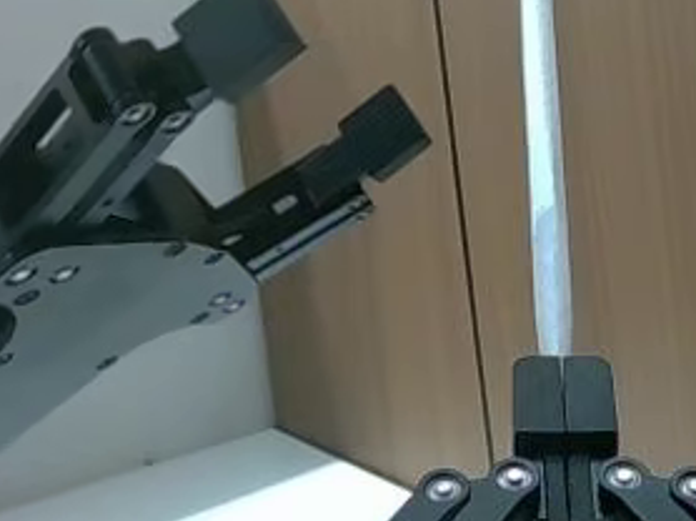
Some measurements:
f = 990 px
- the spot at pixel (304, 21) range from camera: 77.6 cm
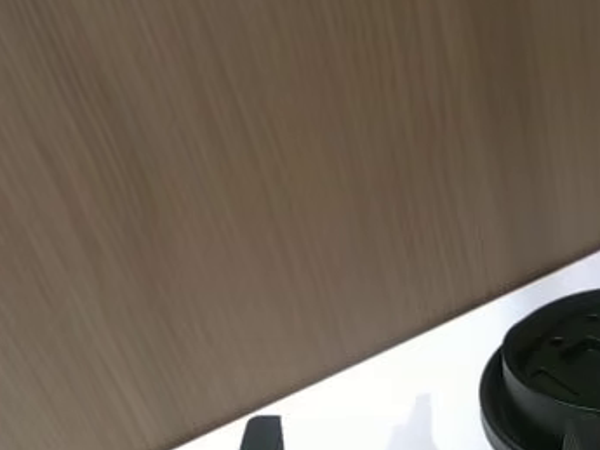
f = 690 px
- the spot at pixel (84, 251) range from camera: 34.8 cm
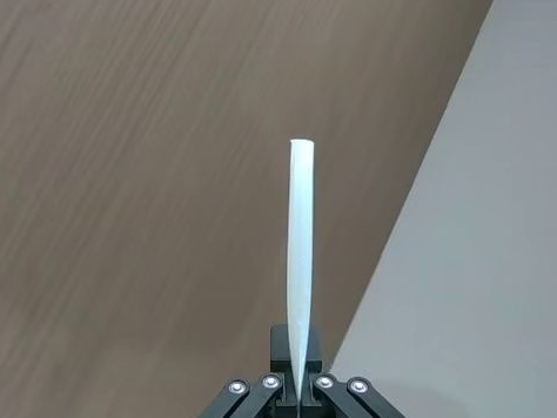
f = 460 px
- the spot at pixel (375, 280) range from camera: 69.4 cm
